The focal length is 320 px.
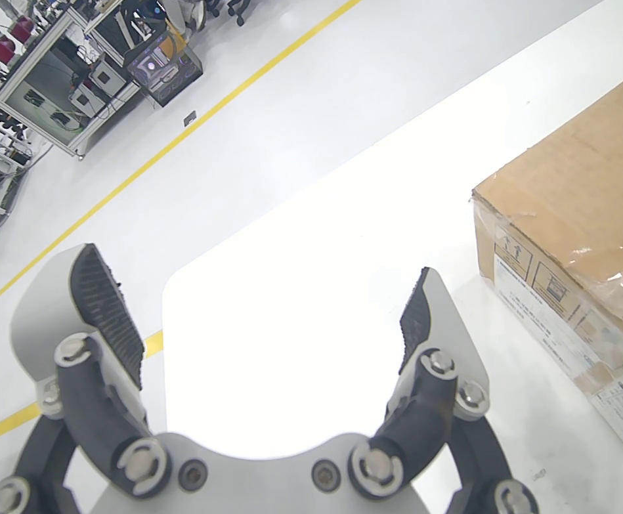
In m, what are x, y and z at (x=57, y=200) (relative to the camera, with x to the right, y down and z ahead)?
(-2.518, -0.566, 2.744)

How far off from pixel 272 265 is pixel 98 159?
10.104 ft

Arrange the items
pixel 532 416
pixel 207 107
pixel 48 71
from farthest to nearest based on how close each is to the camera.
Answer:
pixel 48 71
pixel 207 107
pixel 532 416

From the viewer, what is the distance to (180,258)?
1.57 meters

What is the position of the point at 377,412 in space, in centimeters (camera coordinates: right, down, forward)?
(7.2, 17.1, 35.7)

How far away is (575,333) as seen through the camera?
233 mm

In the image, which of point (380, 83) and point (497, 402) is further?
point (380, 83)

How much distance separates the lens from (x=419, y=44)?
147.3cm

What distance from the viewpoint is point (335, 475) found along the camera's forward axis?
0.06m

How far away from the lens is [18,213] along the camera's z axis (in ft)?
10.51

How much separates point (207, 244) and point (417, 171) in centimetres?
124.7

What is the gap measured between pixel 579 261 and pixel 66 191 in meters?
3.65

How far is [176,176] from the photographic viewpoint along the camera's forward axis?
1911mm

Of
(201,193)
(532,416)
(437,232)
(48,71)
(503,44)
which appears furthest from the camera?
(48,71)

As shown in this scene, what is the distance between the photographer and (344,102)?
1520 mm

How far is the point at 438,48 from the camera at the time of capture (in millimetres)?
1411

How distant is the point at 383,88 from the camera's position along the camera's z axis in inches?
57.14

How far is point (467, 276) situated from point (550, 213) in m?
0.17

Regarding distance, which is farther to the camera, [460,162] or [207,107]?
[207,107]

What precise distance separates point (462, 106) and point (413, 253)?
0.23 meters

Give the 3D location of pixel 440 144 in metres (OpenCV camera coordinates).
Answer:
(0.178, -0.157, 0.460)

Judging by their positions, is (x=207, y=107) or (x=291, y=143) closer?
(x=291, y=143)

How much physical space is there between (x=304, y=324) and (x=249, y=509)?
0.38 m
